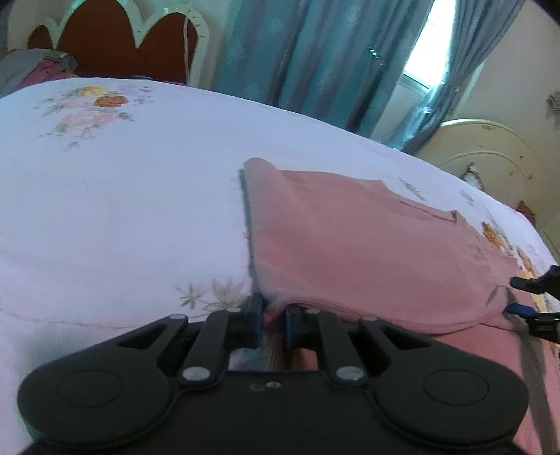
Question: Say how much deeper the spot at pixel (x=391, y=141) sits than the floral bed seen at (x=123, y=210).
Answer: Roughly 1.108 m

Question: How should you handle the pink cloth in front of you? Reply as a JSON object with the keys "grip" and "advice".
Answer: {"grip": "gentle pinch on an edge", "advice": "Lift it slowly and avoid snagging or dragging the fabric underneath."}

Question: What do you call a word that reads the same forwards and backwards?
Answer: A palindrome

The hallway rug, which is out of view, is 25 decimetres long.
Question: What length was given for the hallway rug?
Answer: 25 decimetres

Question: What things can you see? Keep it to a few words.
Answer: Bed, pink cloth, curtains, headboard, black grippers

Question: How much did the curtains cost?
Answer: I can't tell the price of the curtains from a photo.

Question: Work out how far the spot at pixel (x=249, y=205) is from the camera's viewpoint.
Answer: Roughly 0.227 m

